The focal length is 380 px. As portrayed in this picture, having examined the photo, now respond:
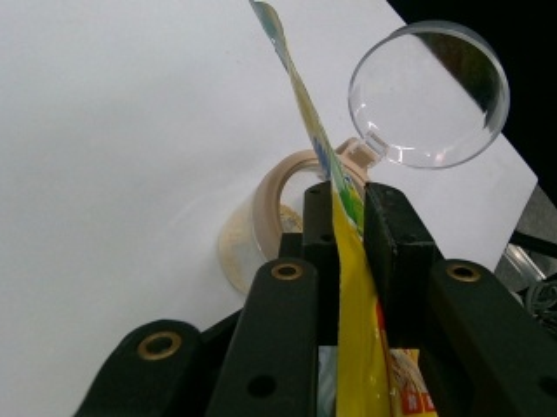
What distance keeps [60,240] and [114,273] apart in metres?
0.038

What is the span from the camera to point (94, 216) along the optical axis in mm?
258

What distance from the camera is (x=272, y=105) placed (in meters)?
0.337

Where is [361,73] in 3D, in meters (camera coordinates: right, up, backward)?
(0.043, 0.069, -0.190)

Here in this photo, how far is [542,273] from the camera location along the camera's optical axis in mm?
1328

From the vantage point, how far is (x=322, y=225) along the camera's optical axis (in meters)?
0.091

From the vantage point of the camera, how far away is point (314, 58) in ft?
1.226

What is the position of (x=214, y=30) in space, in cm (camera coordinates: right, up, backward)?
(-5.5, 15.7, -33.9)

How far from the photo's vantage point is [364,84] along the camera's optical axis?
194mm

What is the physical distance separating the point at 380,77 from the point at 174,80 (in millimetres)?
182

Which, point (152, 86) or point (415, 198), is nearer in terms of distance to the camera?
point (152, 86)

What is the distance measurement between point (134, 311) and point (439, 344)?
0.218 m

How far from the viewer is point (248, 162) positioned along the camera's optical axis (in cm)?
31.1

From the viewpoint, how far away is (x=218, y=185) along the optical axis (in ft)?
0.972

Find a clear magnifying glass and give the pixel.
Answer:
(427, 96)

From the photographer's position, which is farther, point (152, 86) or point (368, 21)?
point (368, 21)

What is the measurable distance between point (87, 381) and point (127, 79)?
209 mm

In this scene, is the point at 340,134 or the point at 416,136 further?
the point at 340,134
